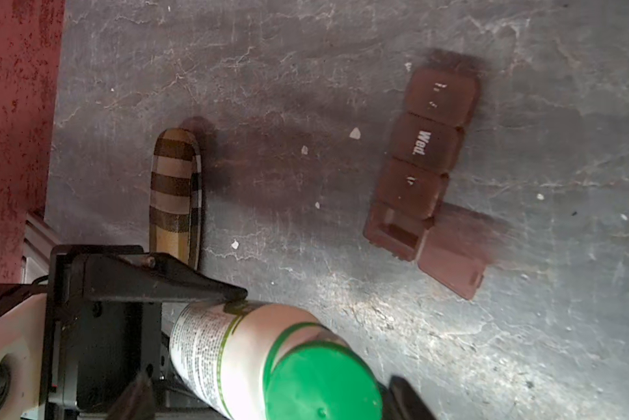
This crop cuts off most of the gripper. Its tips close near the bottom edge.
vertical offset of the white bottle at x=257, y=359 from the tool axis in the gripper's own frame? It's 47 mm down.
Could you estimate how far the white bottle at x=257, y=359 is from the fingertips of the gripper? I estimate 70 mm.
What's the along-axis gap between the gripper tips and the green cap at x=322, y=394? It's 30 mm.
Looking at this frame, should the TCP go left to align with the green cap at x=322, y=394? No.
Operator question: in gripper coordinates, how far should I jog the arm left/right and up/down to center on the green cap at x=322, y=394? Move 21 mm right and 36 mm down.
